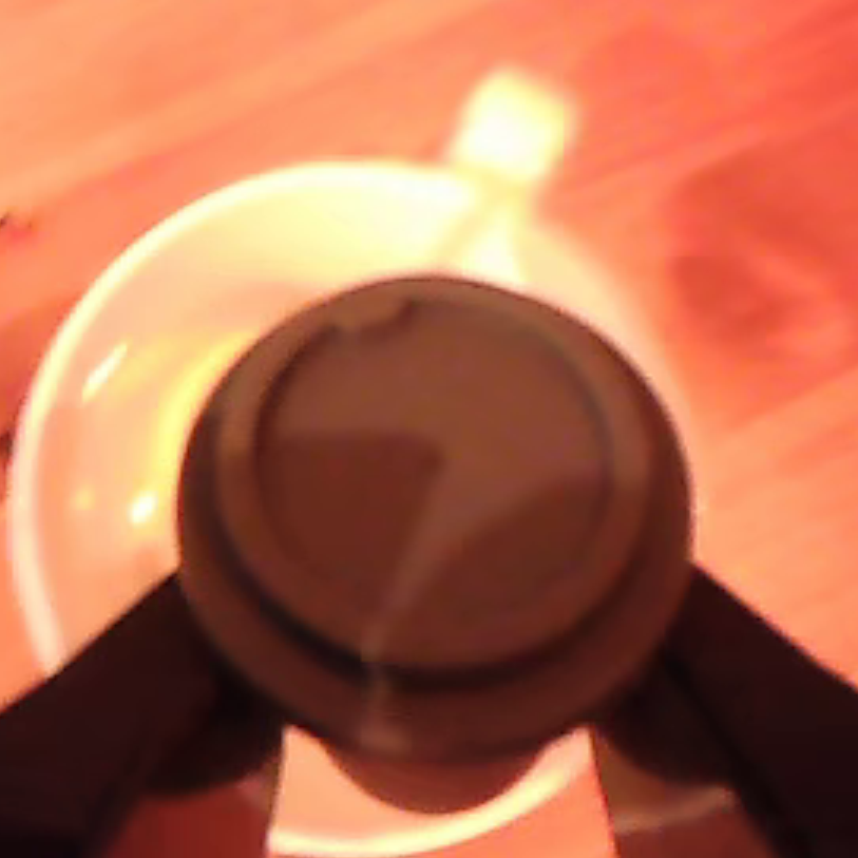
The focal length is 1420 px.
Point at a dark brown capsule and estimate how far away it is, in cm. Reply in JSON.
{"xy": [432, 517], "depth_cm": 9.3}
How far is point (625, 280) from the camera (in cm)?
26.7
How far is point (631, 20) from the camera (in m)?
0.28
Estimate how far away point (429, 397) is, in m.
0.10
